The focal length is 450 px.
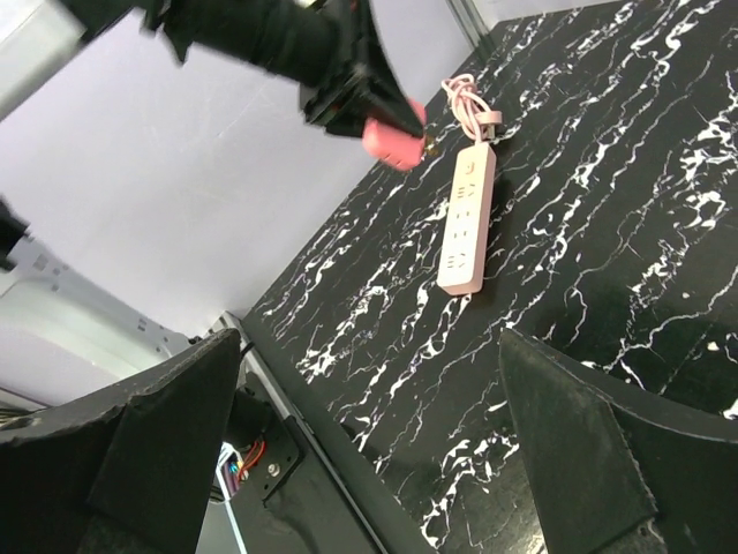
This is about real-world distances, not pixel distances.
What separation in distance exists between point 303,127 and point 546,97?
0.398 meters

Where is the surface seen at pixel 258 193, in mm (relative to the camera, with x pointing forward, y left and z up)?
(791, 201, 155)

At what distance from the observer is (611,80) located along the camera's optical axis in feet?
1.841

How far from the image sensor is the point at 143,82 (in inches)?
25.64

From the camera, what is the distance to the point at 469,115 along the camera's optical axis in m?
0.639

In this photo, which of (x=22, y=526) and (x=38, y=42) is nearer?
(x=22, y=526)

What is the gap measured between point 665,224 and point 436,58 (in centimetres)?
61.8

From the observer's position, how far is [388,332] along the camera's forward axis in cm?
54.6

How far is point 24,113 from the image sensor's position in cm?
59.9

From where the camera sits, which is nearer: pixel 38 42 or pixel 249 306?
pixel 38 42

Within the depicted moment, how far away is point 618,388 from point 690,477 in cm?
3.4

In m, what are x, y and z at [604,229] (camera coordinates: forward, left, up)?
(0.443, -0.228, 0.052)

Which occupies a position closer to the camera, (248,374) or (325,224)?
(248,374)

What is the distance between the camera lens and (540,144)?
0.573 metres

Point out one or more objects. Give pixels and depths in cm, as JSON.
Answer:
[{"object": "plug", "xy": [392, 139], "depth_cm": 38.5}, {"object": "strip", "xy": [466, 218], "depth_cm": 52.1}]

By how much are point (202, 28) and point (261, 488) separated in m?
0.460

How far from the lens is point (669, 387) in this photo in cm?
33.1

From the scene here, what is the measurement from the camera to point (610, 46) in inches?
23.65
